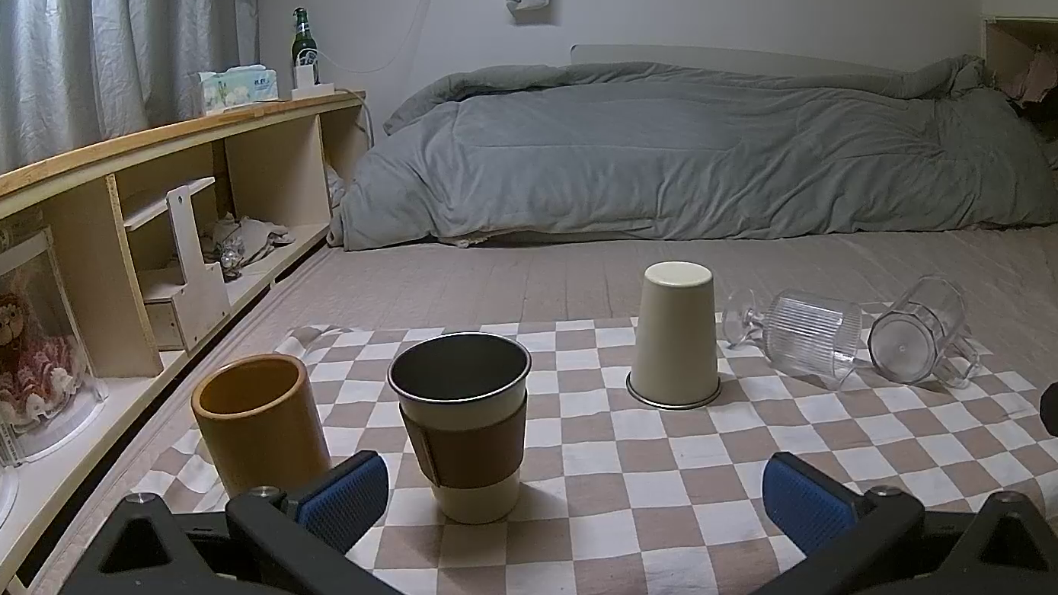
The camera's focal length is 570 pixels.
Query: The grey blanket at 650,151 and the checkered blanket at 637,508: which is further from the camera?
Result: I'd go with the grey blanket.
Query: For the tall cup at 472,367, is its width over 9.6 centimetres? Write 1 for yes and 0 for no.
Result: 0
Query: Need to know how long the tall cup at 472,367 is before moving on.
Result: About 11.8 centimetres, I think.
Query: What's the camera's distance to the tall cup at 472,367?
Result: Depth: 35.8 centimetres.
